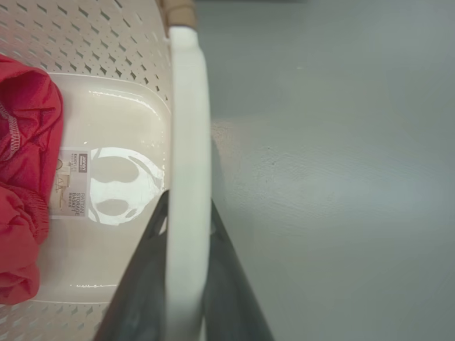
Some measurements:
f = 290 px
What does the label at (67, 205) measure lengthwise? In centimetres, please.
Around 4.9 centimetres.
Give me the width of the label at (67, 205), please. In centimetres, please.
Around 2.4 centimetres.
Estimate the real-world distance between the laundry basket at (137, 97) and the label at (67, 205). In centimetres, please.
Around 9.2 centimetres.
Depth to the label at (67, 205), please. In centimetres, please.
Around 20.5 centimetres.
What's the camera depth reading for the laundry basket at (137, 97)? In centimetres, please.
Around 20.6 centimetres.
